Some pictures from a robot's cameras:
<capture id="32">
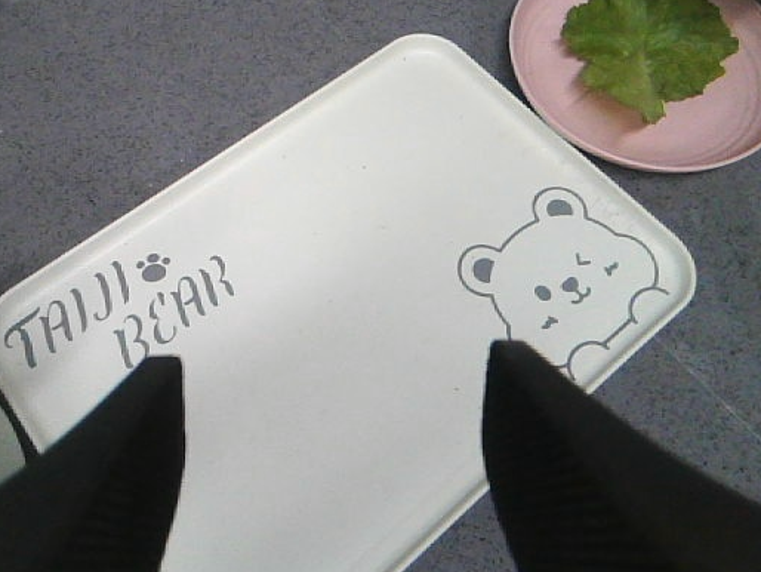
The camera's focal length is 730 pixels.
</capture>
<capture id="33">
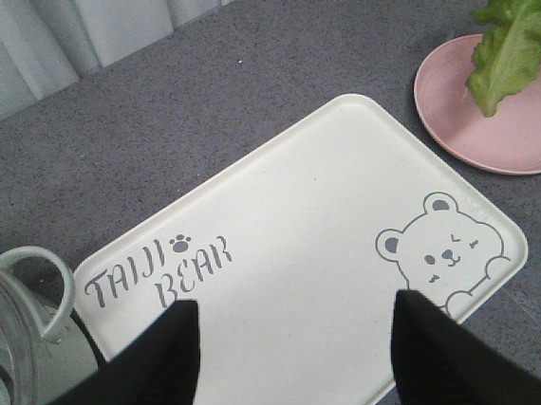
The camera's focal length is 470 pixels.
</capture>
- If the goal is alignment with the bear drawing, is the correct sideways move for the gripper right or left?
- right
